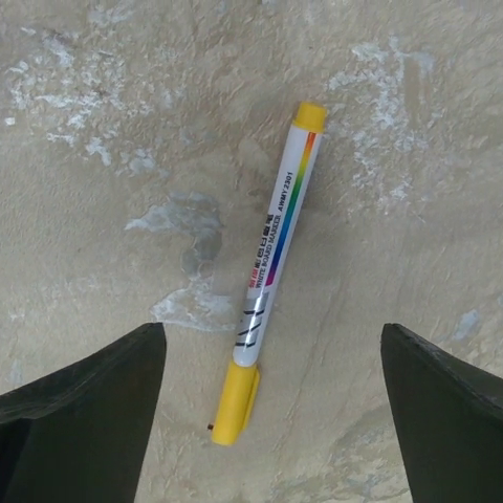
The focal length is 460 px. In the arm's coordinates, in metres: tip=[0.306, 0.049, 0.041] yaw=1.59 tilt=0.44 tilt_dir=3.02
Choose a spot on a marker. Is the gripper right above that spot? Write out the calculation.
Marker: pixel (305, 131)
Spot straight below the gripper: (269, 305)
Error right in the image ≈ 0.011 m
Error up in the image ≈ 0.063 m
Image right, in the arm's axes = (cos(yaw), sin(yaw)) = (cos(1.59), sin(1.59)) = (-0.019, 1.000)
Image up, in the arm's axes = (-sin(yaw), cos(yaw)) = (-1.000, -0.019)
Move = error right * image right + error up * image up = 0.011 * (-0.019, 1.000) + 0.063 * (-1.000, -0.019) = (-0.063, 0.010) m
Target = tip + move = (0.306, 0.049) + (-0.063, 0.010) = (0.243, 0.059) m
Length of the move = sqrt((-0.063)^2 + 0.010^2) = 0.064 m
Lined up (within 0.02 m)? 0.064 >= 0.02, so no
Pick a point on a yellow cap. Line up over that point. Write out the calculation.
Yellow cap: pixel (243, 376)
Spot straight below the gripper: (269, 305)
Error right in the image ≈ -0.011 m
Error up in the image ≈ -0.034 m
Image right, in the arm's axes = (cos(yaw), sin(yaw)) = (cos(1.59), sin(1.59)) = (-0.019, 1.000)
Image up, in the arm's axes = (-sin(yaw), cos(yaw)) = (-1.000, -0.019)
Move = error right * image right + error up * image up = -0.011 * (-0.019, 1.000) + (-0.034) * (-1.000, -0.019) = (0.034, -0.010) m
Target = tip + move = (0.306, 0.049) + (0.034, -0.010) = (0.340, 0.039) m
Length of the move = sqrt(0.034^2 + (-0.010)^2) = 0.035 m
Lined up to begin with (within 0.02 m)? 0.035 >= 0.02, so no
